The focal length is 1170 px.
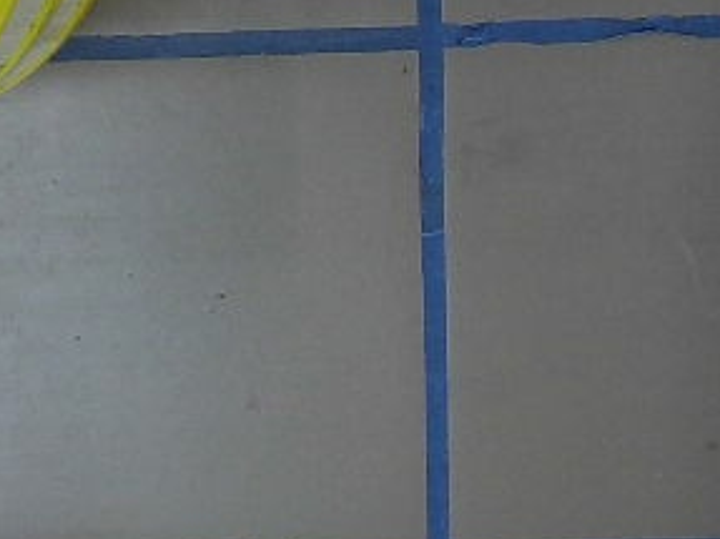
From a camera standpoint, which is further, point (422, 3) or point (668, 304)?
point (668, 304)

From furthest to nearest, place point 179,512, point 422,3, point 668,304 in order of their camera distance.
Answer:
point 179,512 → point 668,304 → point 422,3

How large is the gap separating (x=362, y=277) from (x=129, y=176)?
108 mm

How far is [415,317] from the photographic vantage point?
0.510 meters

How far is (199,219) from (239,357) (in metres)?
0.064

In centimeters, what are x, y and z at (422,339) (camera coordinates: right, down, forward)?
(2.8, 3.1, 51.3)

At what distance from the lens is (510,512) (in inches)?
21.04

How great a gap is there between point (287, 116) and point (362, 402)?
0.132 meters

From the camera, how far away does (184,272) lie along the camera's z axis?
50.7 centimetres

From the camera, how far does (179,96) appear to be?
486mm

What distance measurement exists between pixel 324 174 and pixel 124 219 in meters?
0.088

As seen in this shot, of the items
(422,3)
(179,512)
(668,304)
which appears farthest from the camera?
(179,512)

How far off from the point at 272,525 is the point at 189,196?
0.157 metres

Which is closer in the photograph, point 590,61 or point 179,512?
point 590,61

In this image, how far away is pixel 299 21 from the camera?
1.561 feet

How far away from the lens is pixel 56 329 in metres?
0.516

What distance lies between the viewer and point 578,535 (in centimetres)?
53.7

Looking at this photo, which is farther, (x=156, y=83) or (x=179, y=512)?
(x=179, y=512)

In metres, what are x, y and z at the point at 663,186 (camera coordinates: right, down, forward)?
(0.129, -0.035, 0.491)

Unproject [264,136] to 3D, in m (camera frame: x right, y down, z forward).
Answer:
(-0.040, -0.056, 0.490)

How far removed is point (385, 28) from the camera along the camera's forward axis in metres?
0.476

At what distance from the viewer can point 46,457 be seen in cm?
53.4

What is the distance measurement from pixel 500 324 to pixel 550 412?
4.7cm
